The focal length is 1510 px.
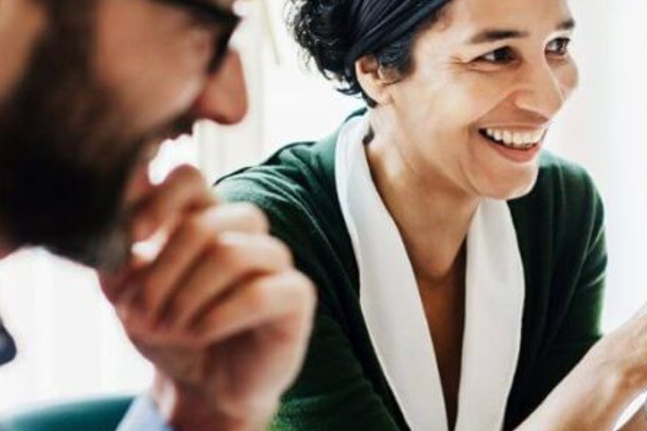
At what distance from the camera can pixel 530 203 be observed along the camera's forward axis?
1.90 meters

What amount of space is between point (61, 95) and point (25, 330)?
1.89 m

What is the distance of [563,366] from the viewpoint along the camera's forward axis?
1.82m

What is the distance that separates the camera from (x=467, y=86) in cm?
178

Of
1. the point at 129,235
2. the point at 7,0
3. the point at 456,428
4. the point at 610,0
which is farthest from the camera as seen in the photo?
the point at 610,0

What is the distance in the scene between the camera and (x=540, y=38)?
5.91 ft

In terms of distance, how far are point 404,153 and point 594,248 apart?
0.97 feet

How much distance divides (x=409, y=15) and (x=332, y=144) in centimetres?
19

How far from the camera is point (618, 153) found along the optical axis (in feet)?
11.1

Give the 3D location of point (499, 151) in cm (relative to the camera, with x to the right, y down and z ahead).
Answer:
(21, -8, 179)

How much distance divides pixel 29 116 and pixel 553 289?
1.14 metres

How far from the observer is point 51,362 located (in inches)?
106

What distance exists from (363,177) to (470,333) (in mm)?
222

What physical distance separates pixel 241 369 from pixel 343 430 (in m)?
0.51

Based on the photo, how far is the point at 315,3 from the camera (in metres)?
1.89

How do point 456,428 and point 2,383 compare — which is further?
point 2,383

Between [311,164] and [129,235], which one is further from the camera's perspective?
[311,164]

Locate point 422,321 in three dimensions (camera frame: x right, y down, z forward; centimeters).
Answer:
(11, 12, 171)

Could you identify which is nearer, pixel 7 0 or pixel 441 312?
pixel 7 0

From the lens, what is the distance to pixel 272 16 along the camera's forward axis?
2896 mm

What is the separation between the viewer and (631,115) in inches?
131

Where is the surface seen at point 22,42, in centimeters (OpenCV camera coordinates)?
(-16, -9, 80)

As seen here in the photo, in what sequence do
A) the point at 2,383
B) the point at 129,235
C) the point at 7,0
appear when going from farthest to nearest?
the point at 2,383 > the point at 129,235 > the point at 7,0
